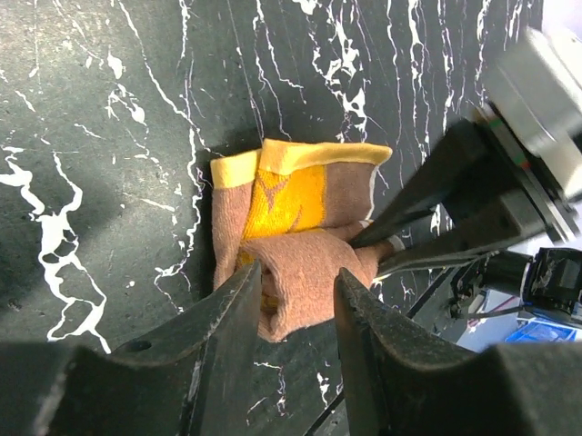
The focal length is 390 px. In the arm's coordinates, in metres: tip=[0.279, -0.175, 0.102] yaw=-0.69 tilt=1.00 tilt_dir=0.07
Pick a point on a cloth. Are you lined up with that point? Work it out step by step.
Cloth: at (292, 188)
Where the gripper would land, going straight down: (172, 230)
Gap right in the picture ~ 0.072 m
Gap up in the picture ~ 0.015 m
Picture right, in the arm's axes = (cos(yaw), sin(yaw)) = (cos(-0.69), sin(-0.69)) = (0.771, -0.637)
Picture up, in the arm's axes = (-sin(yaw), cos(yaw)) = (0.637, 0.771)
Move = gap right * picture right + gap up * picture up = 0.072 * (0.771, -0.637) + 0.015 * (0.637, 0.771) = (0.065, -0.034) m
Goal = tip + move = (0.279, -0.175) + (0.065, -0.034) = (0.344, -0.209) m
Length of the move = sqrt(0.065**2 + (-0.034)**2) = 0.073 m
Lined up (within 0.02 m)? 0.073 >= 0.02, so no
